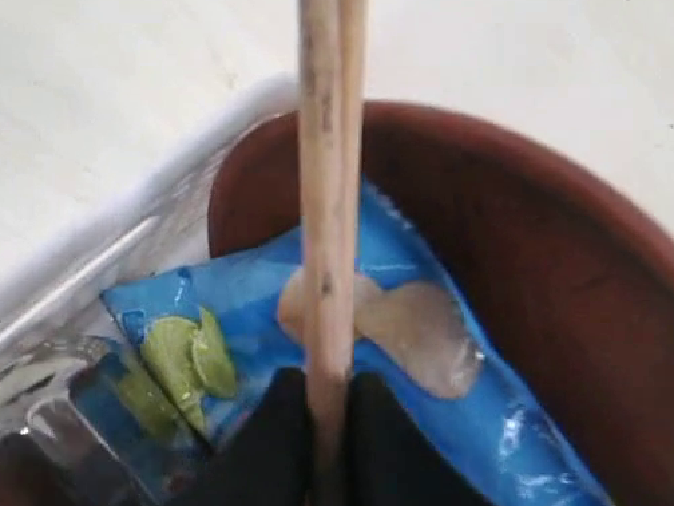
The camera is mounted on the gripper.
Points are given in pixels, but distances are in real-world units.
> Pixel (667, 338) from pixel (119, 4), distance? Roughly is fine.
19 cm
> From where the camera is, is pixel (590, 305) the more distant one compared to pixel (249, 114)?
No
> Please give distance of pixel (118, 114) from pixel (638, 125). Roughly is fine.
22 cm
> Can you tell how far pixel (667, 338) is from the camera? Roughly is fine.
13 cm
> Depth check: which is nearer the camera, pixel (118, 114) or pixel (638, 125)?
Pixel (118, 114)
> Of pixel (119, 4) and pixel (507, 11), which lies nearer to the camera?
Pixel (119, 4)
